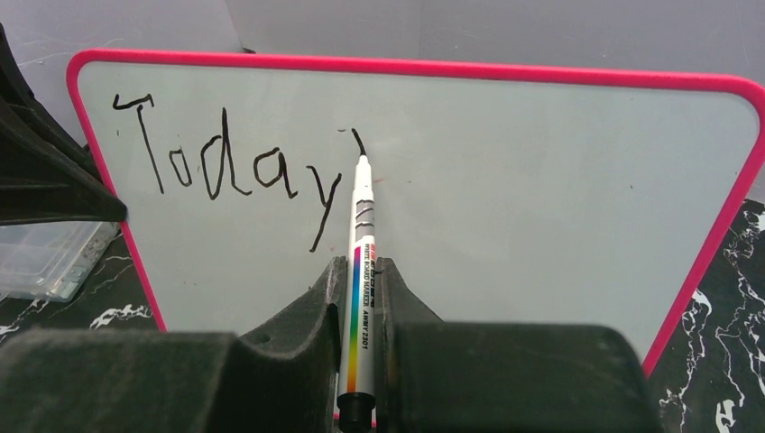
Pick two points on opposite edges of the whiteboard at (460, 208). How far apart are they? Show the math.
Actual size ≈ 34.1 cm
Edge pixels: (115, 192), (729, 221)
Size in pixels = √((729 − 115)² + (221 − 192)²) = 615 px
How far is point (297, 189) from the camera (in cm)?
22.1
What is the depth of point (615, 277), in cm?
20.2
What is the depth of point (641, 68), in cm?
45.5
